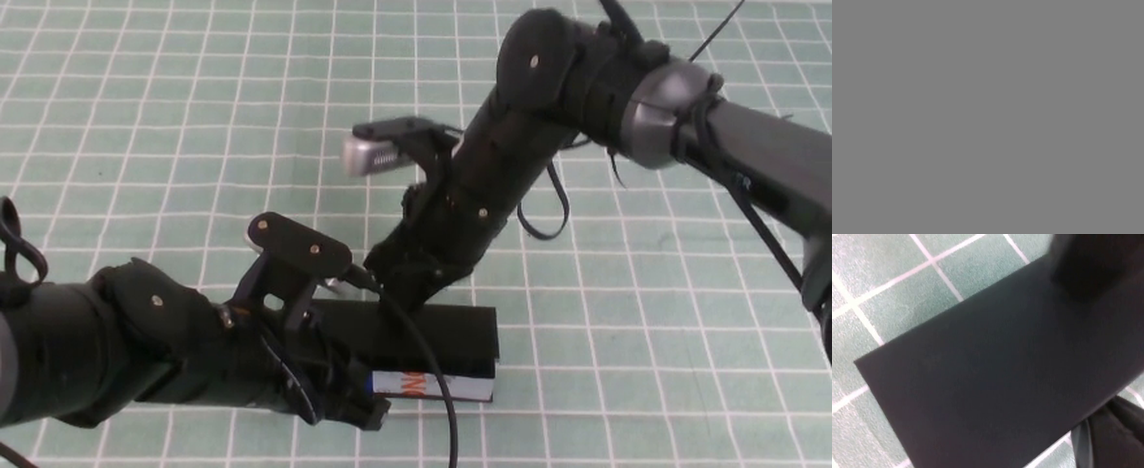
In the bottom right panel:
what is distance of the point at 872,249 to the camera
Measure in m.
0.166 meters.

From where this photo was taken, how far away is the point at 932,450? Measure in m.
0.104 meters.

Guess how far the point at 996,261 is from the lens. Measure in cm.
17.7 centimeters.

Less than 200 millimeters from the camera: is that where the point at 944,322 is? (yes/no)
Yes.

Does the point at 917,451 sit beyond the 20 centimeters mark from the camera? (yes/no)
No.

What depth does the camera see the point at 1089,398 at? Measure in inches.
4.0 inches.

